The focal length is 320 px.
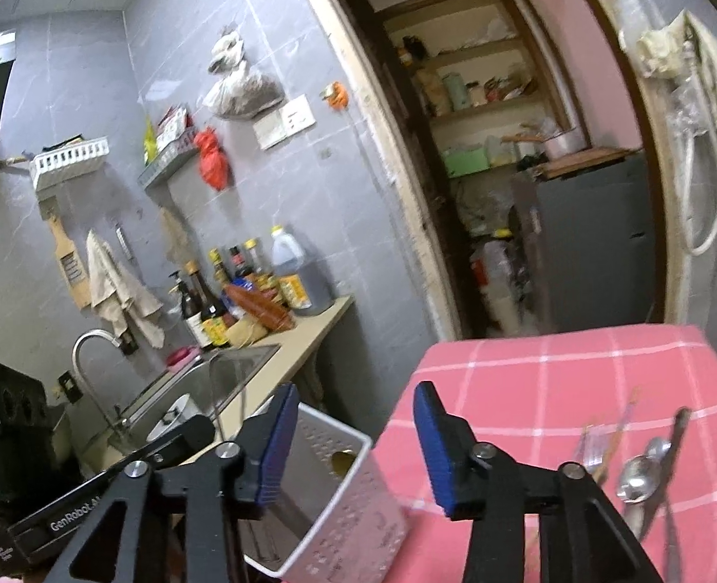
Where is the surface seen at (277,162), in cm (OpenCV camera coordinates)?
(-21.6, -34.9, 78.2)

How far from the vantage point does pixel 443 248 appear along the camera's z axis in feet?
2.775

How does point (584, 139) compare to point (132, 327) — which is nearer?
point (132, 327)

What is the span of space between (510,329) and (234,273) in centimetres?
147.6

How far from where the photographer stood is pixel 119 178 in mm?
770

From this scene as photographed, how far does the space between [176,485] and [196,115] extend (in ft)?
3.467

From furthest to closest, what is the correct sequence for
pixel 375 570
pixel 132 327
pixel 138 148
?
pixel 138 148
pixel 132 327
pixel 375 570

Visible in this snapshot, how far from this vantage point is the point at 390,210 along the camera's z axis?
2.435 feet

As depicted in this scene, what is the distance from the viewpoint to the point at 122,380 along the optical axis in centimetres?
70.5

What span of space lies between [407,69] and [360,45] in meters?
1.239

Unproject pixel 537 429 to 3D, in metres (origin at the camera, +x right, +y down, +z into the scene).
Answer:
(0.196, 0.146, 0.279)

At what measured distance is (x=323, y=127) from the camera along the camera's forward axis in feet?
2.295

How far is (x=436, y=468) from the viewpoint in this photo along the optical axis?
0.265ft

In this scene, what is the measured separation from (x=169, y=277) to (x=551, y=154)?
1546mm

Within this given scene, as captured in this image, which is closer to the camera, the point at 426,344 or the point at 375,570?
the point at 375,570

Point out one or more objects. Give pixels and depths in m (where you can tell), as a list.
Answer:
- knife [669,464]
- gold spoon [341,460]: 0.214 m
- basket [351,523]: 0.166 m

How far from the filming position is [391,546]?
8.10 inches

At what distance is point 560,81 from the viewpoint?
1.201m
